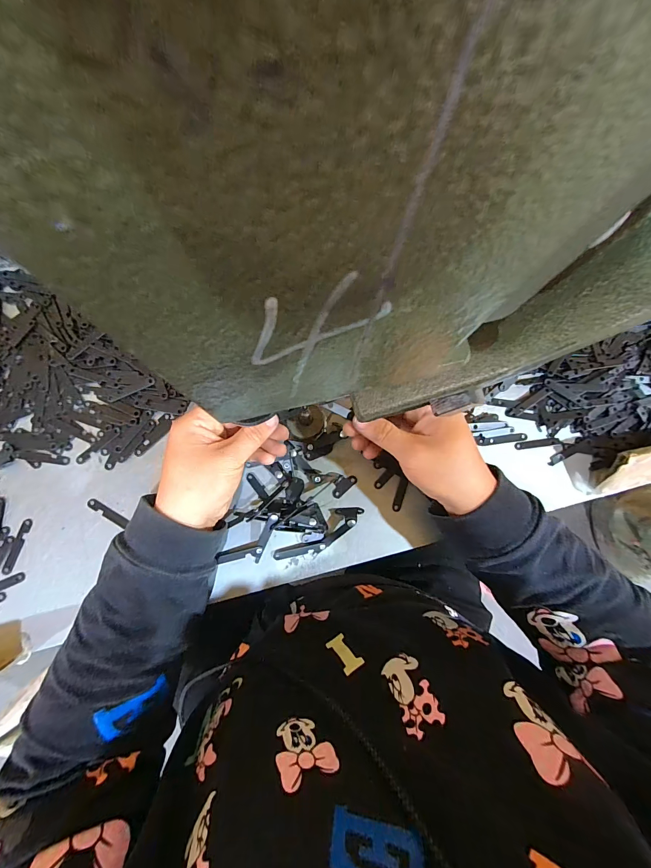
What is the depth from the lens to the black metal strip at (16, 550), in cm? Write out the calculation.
Edge pixels: (27, 519), (3, 575)
True size parallel to the image plane ≈ 5.8 cm
Apparent size = √((27 − 3)² + (575 − 519)²) = 61 px
Focal length ≈ 340 px
Distance from the camera = focal length × true size / apparent size = 340 × 5.8 / 61 = 32.3 cm
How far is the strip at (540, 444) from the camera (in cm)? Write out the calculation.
Edge pixels: (514, 446), (559, 440)
True size parallel to the image plane ≈ 5.0 cm
Apparent size = √((559 − 514)² + (446 − 440)²) = 45 px
Distance from the camera = focal length × true size / apparent size = 340 × 5.0 / 45 = 37.8 cm
